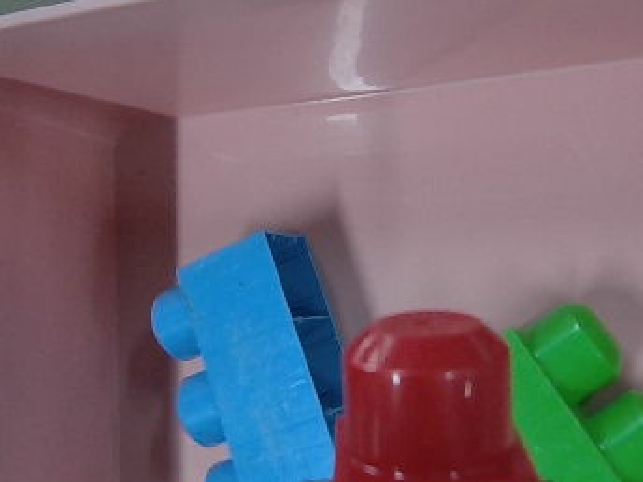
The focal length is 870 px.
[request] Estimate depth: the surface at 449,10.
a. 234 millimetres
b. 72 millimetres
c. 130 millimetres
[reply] a
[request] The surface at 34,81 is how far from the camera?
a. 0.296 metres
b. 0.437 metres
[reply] a
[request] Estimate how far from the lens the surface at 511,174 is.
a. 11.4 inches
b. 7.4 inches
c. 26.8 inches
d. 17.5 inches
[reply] a
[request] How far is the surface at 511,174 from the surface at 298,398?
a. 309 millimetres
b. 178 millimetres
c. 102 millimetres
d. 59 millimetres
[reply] c
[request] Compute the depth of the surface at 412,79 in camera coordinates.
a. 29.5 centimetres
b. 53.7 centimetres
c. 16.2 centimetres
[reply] a
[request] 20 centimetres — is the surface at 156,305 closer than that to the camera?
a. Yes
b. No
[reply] b
